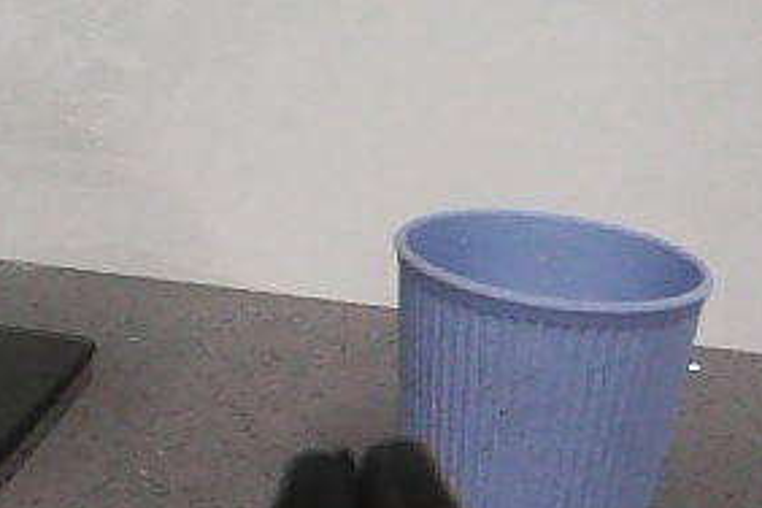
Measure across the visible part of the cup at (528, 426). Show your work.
True span ≈ 6.8 cm
Edges: (399, 393), (663, 462)
Span in the image = sqrt((663 - 399)^2 + (462 - 393)^2) = 273 px
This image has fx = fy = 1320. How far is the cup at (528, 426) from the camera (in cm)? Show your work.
Depth = focal length * true span / span in the image = 1320 * 6.8 / 273 = 32.9 cm
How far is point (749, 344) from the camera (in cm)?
59.9
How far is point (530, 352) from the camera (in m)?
0.308
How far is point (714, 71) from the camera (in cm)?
57.8
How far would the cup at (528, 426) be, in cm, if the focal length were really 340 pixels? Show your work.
Depth = focal length * true span / span in the image = 340 * 6.8 / 273 = 8.5 cm
